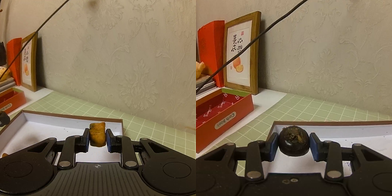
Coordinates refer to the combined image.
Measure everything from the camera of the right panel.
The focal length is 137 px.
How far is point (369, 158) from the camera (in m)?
0.079
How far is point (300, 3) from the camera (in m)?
0.259
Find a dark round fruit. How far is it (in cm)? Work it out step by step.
Location: (294, 141)
Endpoints: (293, 156), (295, 125)
Apparent size = √((295 − 293)² + (156 − 125)²) = 31 px
Physical size ≈ 3.4 cm
Distance = focal length × physical size / apparent size = 137 × 3.4 / 31 = 15.0 cm
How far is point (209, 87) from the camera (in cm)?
62.8
